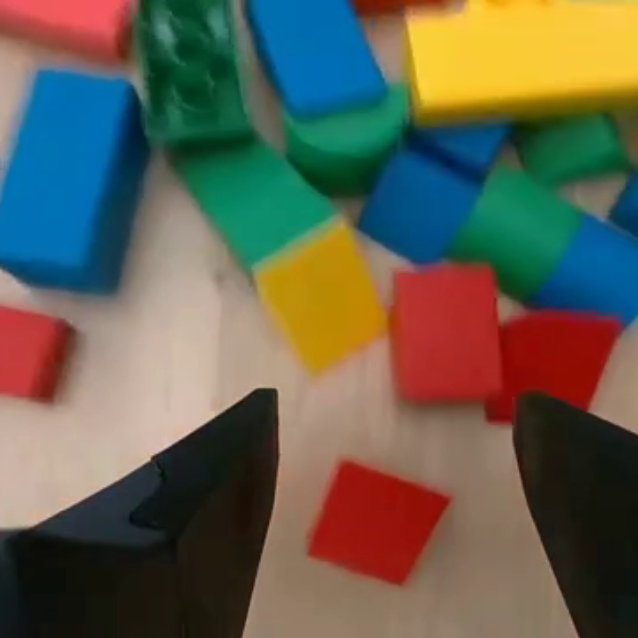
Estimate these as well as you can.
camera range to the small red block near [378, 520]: 6.4 in
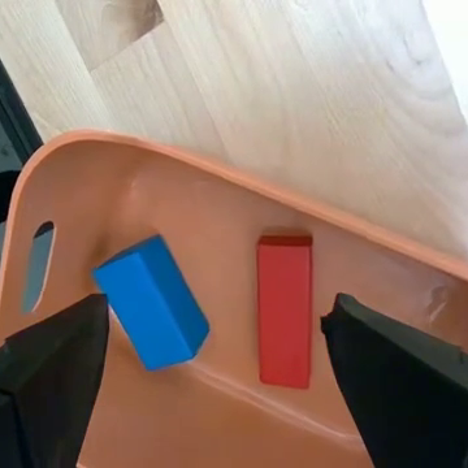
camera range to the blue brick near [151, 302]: 8.0 in
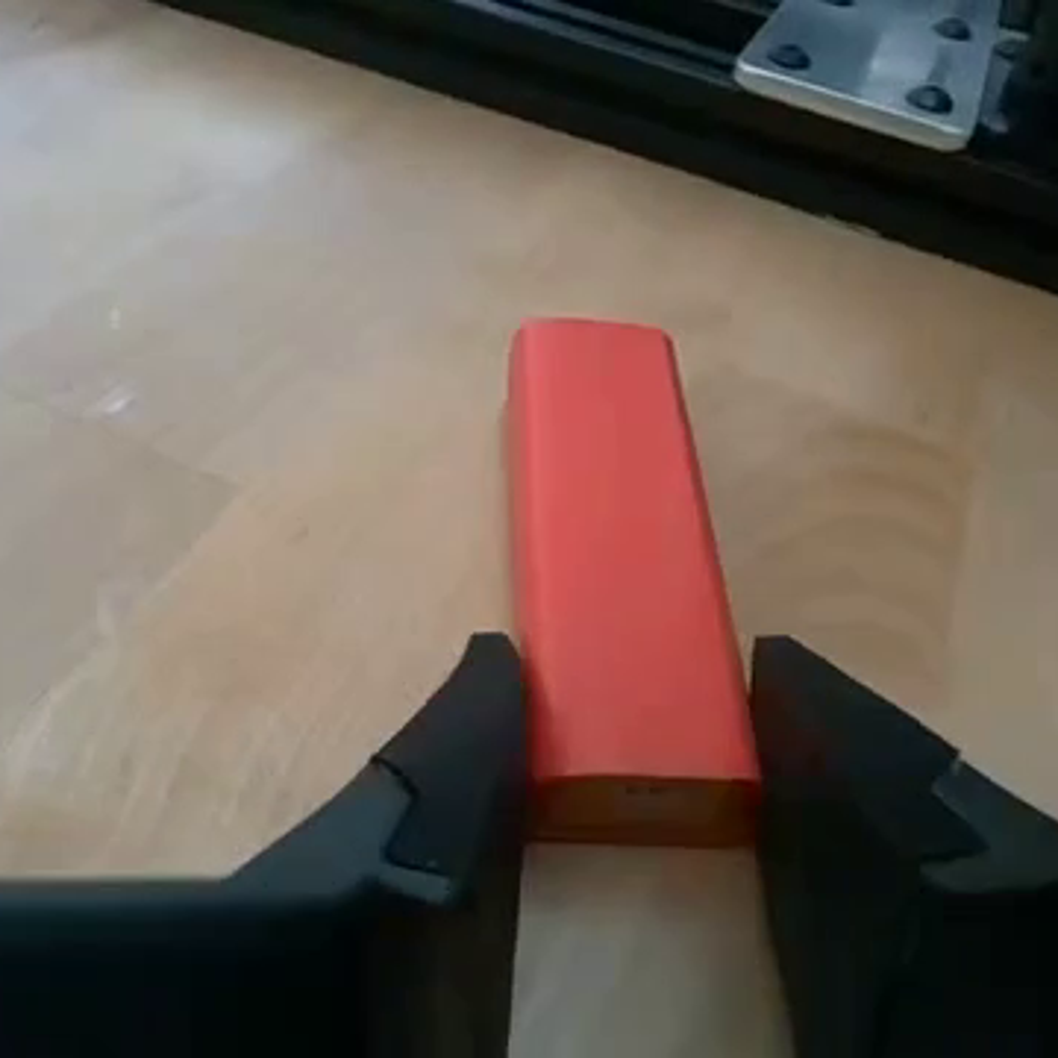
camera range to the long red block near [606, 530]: 4.4 in
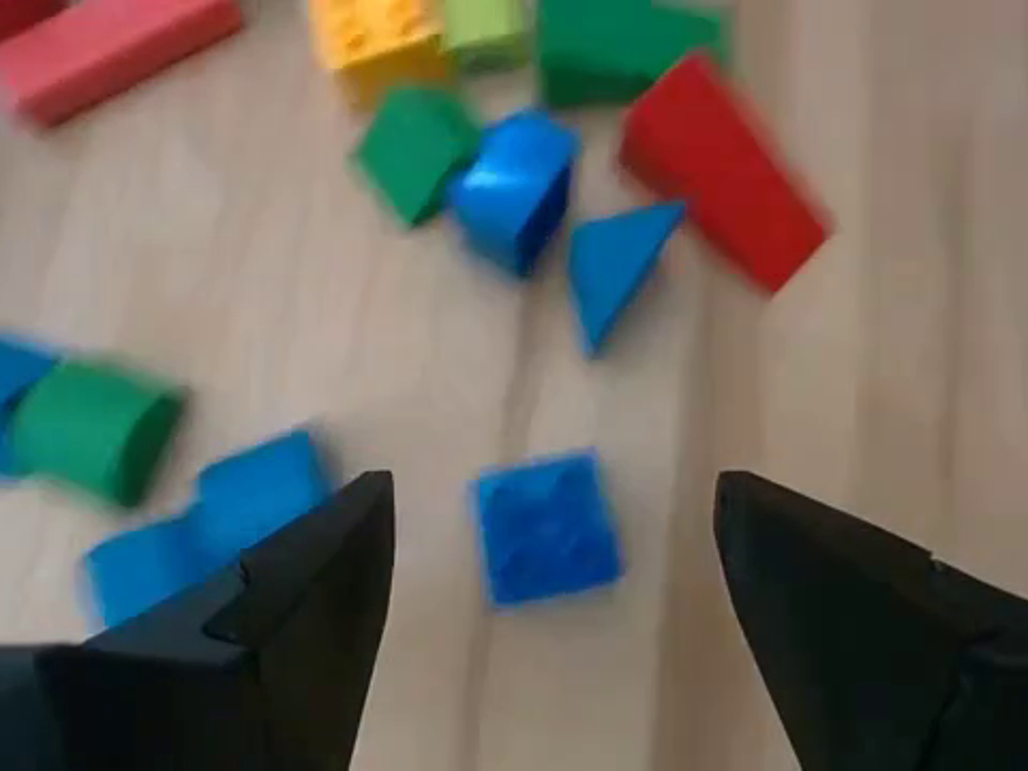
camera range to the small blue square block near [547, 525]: 6.7 in
